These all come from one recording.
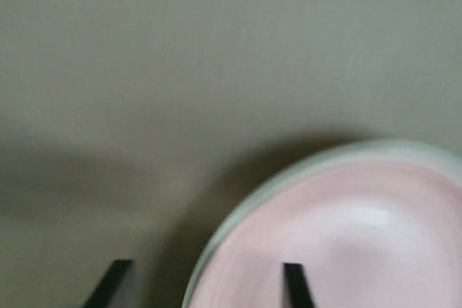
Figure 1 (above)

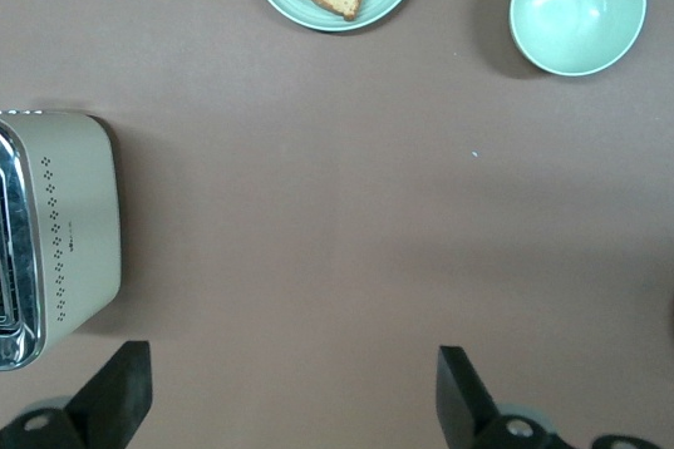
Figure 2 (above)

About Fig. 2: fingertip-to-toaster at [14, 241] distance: 404 mm
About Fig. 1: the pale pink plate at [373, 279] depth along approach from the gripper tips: 83 mm
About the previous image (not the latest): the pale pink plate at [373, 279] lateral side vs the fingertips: right
